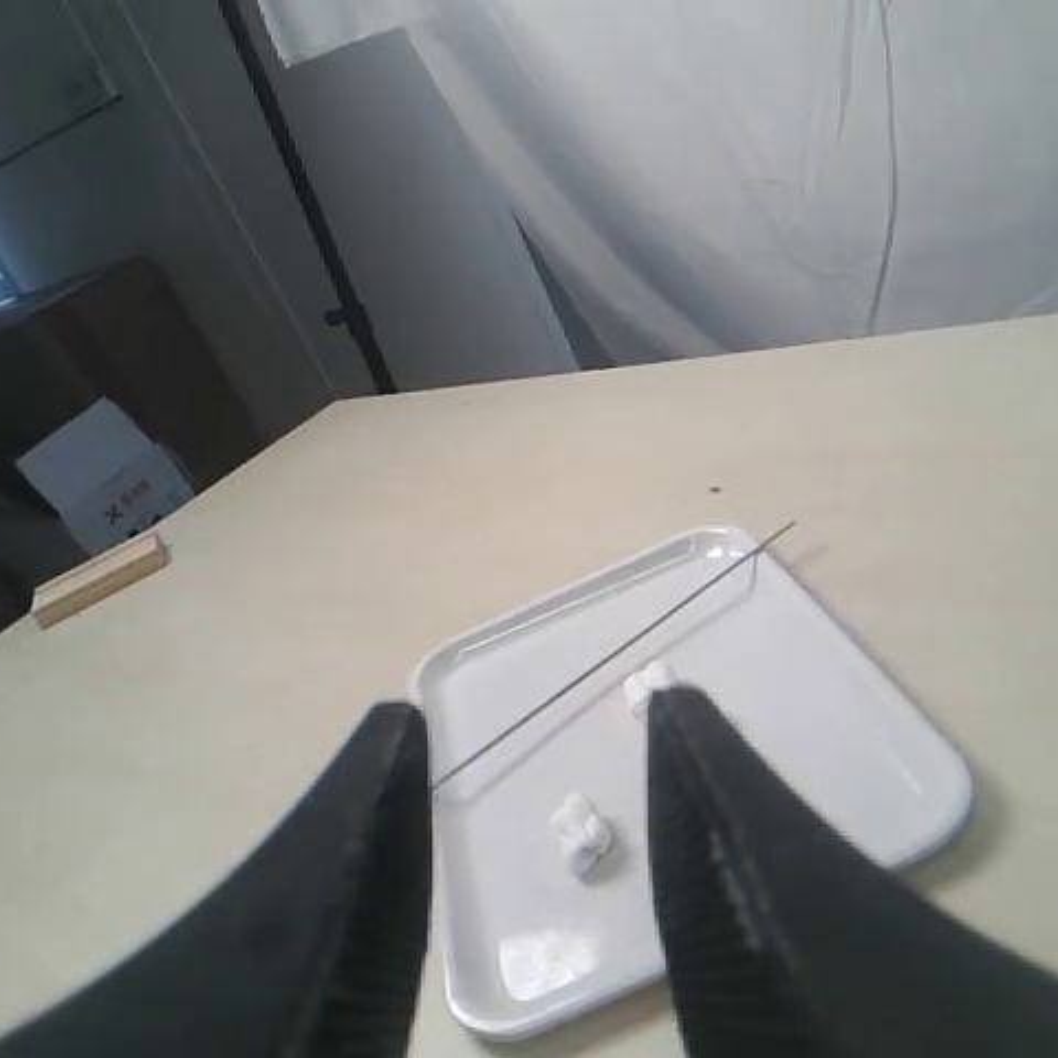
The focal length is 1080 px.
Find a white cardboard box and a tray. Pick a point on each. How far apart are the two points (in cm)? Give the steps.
White cardboard box: at (100, 472), depth ~ 179.0 cm
Tray: at (545, 946), depth ~ 38.3 cm
Difference in the image plane ~ 72.7 cm
Depth difference = 179.0 - 38.3 = 140.7 cm
Distance = sqrt(difference in the image plane**2 + depth difference**2) = sqrt(72.7**2 + 140.7**2) = 158.4 cm
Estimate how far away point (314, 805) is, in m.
0.092
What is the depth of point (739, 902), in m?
0.078
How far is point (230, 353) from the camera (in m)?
2.050
